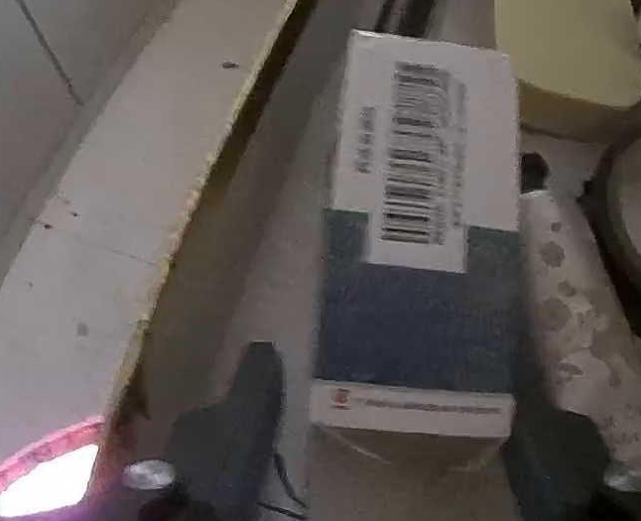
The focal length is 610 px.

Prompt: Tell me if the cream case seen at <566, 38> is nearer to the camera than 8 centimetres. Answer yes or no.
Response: No

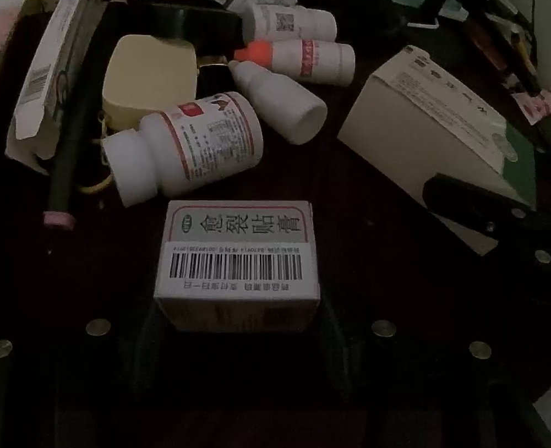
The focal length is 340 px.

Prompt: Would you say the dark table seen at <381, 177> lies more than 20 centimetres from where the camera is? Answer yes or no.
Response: No

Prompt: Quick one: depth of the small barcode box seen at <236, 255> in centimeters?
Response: 10

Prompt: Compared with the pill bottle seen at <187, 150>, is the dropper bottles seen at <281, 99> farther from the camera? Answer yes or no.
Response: Yes

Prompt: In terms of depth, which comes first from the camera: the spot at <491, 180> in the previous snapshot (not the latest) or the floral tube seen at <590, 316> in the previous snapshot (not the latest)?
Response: spot at <491, 180> in the previous snapshot (not the latest)

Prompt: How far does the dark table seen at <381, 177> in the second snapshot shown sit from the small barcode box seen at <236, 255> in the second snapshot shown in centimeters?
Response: 10

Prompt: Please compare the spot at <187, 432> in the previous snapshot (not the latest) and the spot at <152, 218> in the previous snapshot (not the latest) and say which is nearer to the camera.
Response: spot at <187, 432> in the previous snapshot (not the latest)

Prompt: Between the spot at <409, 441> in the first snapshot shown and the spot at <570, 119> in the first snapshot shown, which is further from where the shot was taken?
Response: spot at <570, 119> in the first snapshot shown

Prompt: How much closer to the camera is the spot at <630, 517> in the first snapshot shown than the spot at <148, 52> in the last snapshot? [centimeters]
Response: 8

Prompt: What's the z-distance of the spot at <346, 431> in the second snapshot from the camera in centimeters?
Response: 11

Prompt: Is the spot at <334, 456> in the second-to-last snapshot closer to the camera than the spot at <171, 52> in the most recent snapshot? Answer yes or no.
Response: Yes

